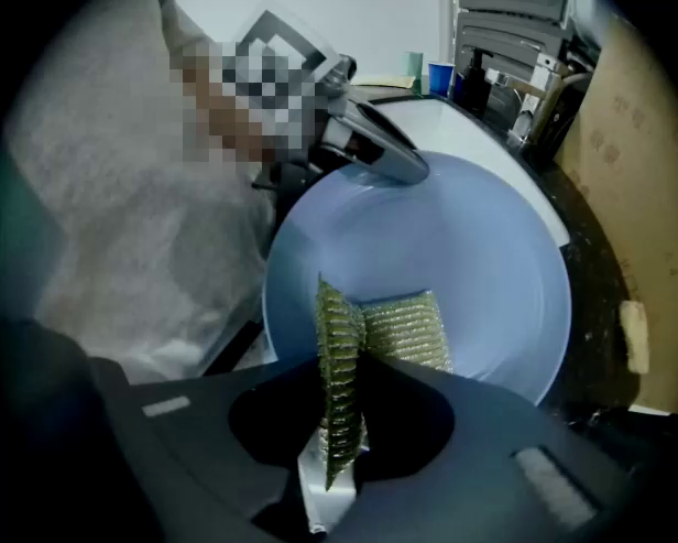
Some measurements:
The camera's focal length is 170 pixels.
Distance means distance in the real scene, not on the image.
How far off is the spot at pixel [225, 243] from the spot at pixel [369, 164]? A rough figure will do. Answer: approx. 145 mm
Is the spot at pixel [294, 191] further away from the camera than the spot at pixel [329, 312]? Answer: yes
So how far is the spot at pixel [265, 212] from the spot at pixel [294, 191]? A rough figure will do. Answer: approx. 41 mm
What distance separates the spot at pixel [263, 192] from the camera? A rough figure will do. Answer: approx. 174 mm
